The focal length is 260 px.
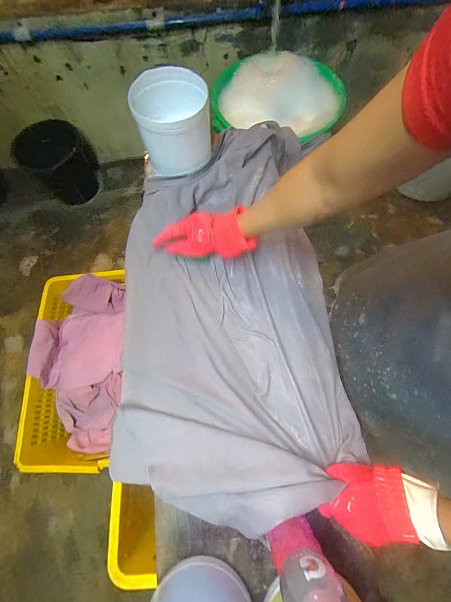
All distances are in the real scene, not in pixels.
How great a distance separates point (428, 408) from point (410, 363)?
0.247 ft

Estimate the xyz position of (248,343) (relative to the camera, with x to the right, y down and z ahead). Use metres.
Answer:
(0.046, 0.082, 0.502)

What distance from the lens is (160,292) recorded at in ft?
1.82

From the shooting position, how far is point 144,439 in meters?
0.44

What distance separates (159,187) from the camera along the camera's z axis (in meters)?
0.61

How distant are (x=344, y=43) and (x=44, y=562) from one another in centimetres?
231.3

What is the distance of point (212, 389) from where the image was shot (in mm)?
475

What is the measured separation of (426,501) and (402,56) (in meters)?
1.67

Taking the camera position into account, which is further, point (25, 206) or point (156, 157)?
point (25, 206)

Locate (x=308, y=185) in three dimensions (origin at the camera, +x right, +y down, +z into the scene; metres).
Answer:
(0.117, -0.163, 0.365)

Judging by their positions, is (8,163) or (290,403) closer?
(290,403)

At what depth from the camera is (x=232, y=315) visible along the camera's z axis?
1.720ft

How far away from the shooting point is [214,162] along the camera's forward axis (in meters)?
0.60

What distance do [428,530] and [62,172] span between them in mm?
1777

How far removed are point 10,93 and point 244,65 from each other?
99.9 centimetres

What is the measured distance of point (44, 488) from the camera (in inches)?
38.80

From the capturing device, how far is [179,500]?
0.41 metres

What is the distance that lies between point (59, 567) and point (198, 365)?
1055 millimetres

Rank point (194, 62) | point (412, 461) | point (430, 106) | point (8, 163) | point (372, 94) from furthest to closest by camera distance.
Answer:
point (8, 163) → point (372, 94) → point (194, 62) → point (412, 461) → point (430, 106)

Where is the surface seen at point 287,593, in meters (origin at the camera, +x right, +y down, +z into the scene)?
(0.063, 0.299, 0.265)

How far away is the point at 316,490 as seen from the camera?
381 millimetres

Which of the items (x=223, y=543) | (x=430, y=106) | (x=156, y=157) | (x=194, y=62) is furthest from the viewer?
(x=194, y=62)

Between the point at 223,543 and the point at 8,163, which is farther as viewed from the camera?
the point at 8,163
